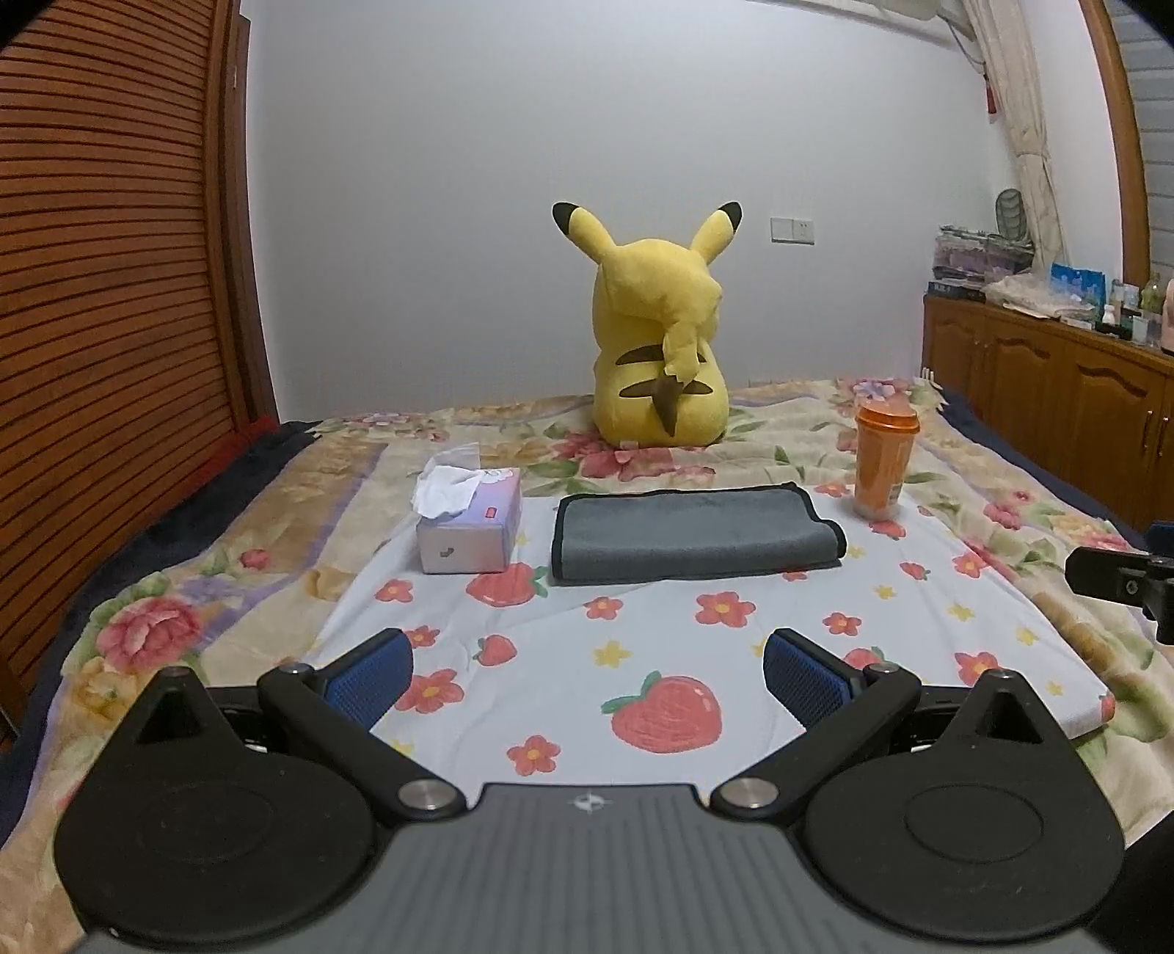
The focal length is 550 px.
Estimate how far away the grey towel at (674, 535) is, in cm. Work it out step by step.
True size ≈ 29.6 cm
Edge pixels: (552, 542), (839, 526)
Size in pixels = √((839 - 552)² + (542 - 526)²) = 287 px
Depth = focal length × true size / size in pixels = 550 × 29.6 / 287 = 56.7 cm
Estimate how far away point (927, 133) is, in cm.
145.7
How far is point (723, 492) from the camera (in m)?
0.680
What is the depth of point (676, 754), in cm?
32.5
